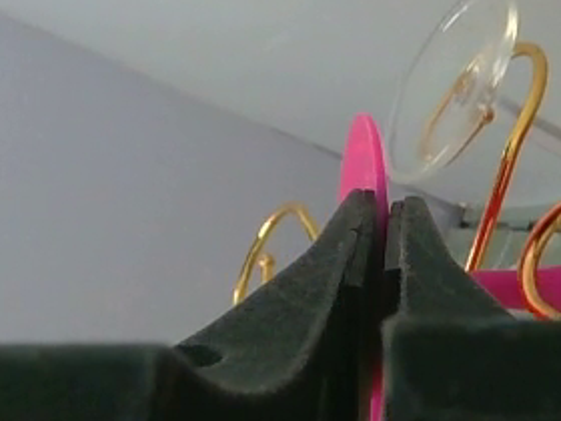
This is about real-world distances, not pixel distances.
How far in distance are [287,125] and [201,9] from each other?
25.6 centimetres

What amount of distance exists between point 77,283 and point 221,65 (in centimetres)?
25.2

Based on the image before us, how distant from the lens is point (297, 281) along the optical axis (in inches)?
3.96

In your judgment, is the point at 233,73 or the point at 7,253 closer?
the point at 233,73

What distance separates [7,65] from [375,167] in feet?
2.231

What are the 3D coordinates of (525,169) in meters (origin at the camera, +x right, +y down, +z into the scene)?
(0.206, -0.033, 0.643)

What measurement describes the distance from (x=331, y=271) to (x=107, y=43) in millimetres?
670

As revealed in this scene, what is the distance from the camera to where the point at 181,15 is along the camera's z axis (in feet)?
1.918

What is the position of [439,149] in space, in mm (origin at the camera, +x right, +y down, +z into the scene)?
(49, -19, 238)

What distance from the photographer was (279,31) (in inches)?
21.43

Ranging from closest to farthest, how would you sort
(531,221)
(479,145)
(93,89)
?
(479,145)
(531,221)
(93,89)

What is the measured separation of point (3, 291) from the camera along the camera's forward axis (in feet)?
2.494

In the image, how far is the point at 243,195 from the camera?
2.718ft

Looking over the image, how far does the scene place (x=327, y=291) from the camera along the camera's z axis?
3.78 inches

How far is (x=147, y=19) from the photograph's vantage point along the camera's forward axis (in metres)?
0.625

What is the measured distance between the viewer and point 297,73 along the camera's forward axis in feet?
2.042

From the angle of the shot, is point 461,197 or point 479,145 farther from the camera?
point 461,197

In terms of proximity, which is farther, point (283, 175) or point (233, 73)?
point (283, 175)

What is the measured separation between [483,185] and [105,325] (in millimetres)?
382

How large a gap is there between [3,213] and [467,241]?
1.486ft

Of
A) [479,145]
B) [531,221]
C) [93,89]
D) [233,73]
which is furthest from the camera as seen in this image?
[93,89]

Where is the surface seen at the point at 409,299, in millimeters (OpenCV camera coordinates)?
(15, 10, 92)

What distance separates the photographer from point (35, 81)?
76.6cm
